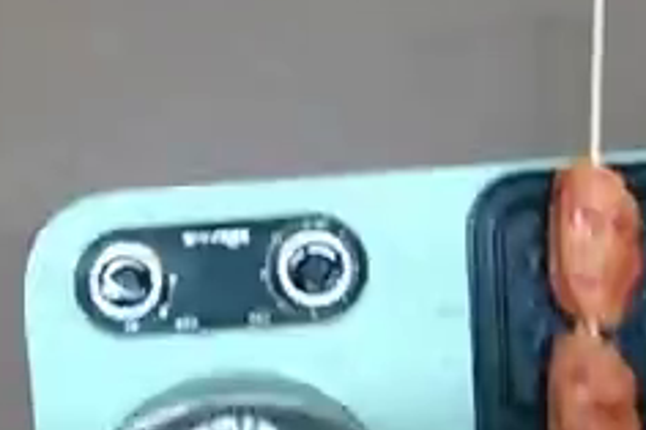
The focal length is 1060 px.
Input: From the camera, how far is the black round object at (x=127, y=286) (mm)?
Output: 489 millimetres
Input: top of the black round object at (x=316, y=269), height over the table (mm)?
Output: 59 millimetres
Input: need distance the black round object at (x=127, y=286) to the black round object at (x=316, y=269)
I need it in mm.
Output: 87 millimetres
